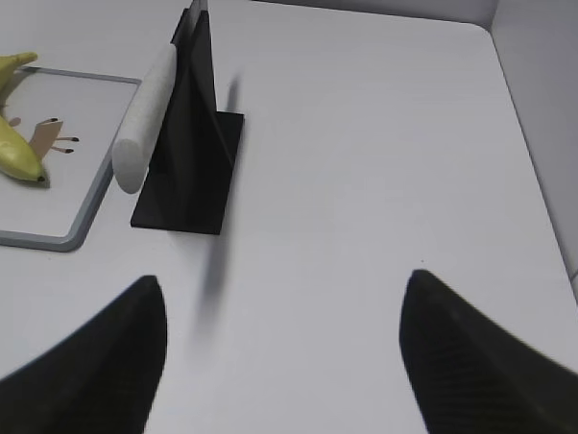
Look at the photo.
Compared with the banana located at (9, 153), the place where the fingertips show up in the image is lower.
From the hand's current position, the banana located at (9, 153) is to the left.
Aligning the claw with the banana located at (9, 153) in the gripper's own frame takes 23.4 cm left and 5.0 cm down.
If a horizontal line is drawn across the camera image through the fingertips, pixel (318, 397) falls below it.
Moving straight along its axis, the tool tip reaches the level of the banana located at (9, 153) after 30.0 cm.
